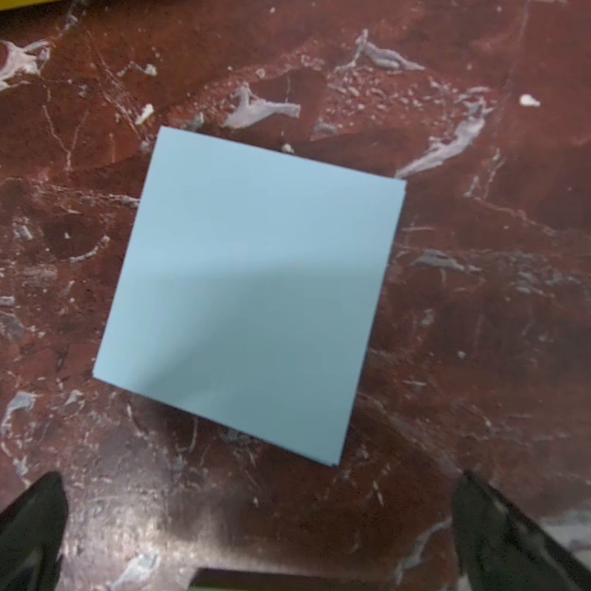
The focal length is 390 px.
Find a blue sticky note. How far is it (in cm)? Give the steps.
Location: (245, 301)
Endpoints: (124, 263), (371, 324)
Span in the image = sqrt((371 - 124)**2 + (324 - 263)**2) = 254 px
True span ~ 7.7 cm
Depth = focal length * true span / span in the image = 390 * 7.7 / 254 = 11.8 cm
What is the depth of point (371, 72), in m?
0.13
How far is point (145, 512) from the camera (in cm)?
12.5
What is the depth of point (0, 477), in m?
0.13
